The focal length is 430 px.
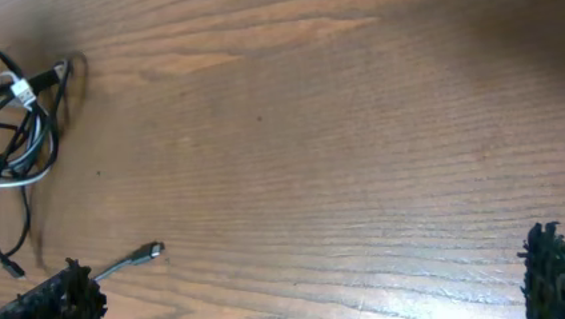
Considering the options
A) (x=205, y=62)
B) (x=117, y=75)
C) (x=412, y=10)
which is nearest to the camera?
(x=412, y=10)

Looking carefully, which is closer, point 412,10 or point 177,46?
point 412,10

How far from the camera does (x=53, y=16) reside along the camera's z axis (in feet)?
1.436

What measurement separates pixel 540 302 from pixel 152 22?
1.148ft

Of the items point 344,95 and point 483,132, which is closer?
point 483,132

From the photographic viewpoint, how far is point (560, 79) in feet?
0.688

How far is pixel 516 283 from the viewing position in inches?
8.57

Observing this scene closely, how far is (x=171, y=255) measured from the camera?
338 millimetres

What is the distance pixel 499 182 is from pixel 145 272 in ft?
0.875

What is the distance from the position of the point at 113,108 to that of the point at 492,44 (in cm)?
30.4

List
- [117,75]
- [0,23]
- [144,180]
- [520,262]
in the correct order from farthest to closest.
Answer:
[0,23], [117,75], [144,180], [520,262]

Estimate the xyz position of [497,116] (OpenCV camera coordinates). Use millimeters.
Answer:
(114, -23, 224)

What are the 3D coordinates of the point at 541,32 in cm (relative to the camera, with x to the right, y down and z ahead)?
(13.4, -6.5, 21.5)

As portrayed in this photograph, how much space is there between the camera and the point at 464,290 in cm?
23.0

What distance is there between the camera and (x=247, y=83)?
12.15 inches

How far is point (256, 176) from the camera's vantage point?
301 millimetres

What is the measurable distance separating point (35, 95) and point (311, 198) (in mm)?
284

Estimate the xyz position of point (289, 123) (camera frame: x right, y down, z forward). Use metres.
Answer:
(0.005, -0.024, 0.289)

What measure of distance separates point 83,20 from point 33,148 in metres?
0.129

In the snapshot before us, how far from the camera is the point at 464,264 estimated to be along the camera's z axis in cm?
23.0

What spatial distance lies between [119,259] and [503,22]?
0.330 m

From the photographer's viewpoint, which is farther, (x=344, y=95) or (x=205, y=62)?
(x=205, y=62)

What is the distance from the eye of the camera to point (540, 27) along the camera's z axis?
8.45 inches
